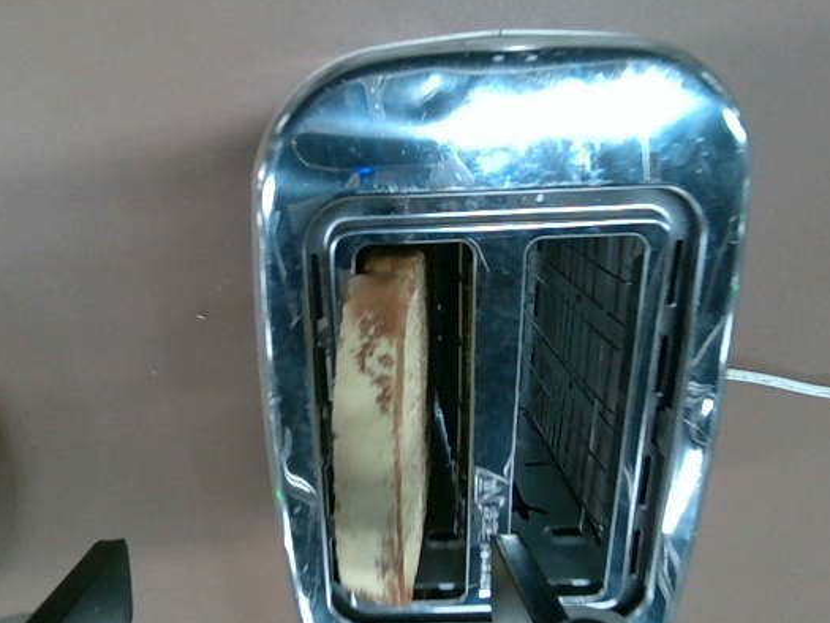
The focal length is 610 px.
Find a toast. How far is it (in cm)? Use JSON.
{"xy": [380, 426], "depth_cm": 16.6}
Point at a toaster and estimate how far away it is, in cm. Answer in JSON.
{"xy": [498, 119], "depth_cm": 17.0}
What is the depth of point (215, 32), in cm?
32.9
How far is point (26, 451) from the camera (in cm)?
42.3
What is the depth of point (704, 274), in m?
0.184
